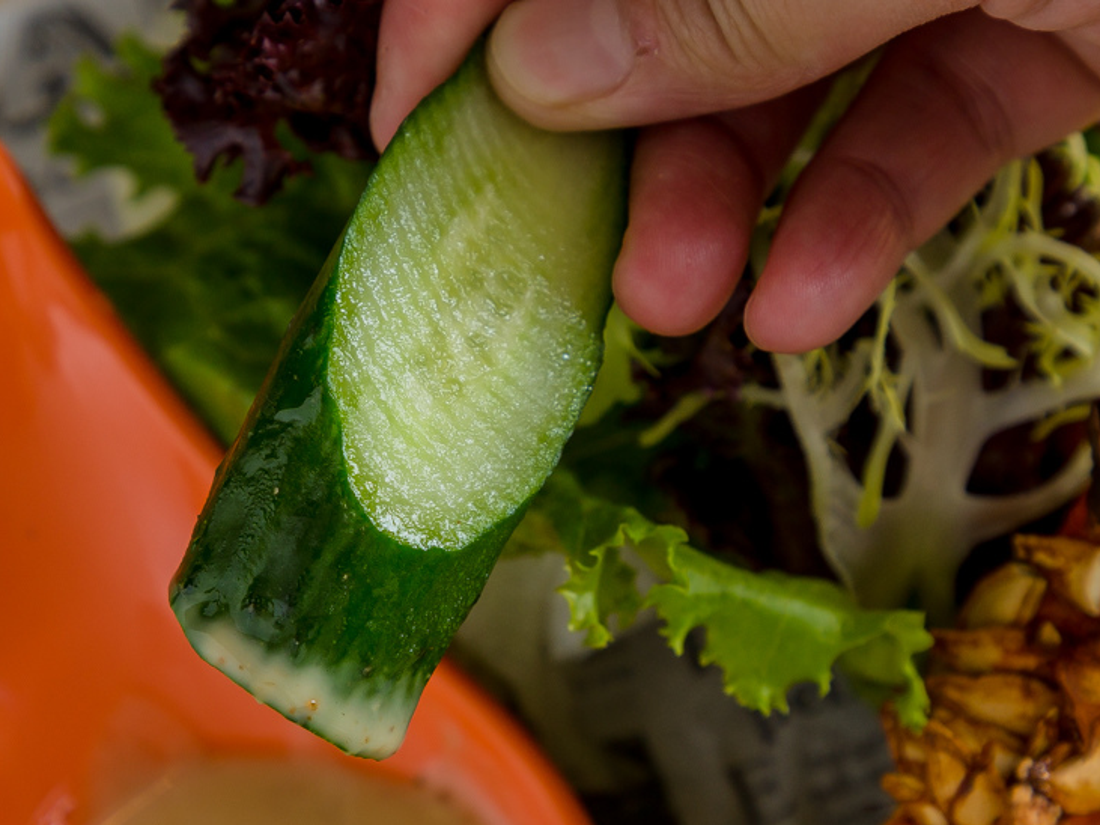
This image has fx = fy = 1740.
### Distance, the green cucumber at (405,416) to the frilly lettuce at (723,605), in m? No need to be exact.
approximately 0.06 metres

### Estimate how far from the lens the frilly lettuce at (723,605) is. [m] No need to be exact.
approximately 0.24 metres

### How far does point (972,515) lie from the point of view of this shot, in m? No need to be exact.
approximately 0.27 metres

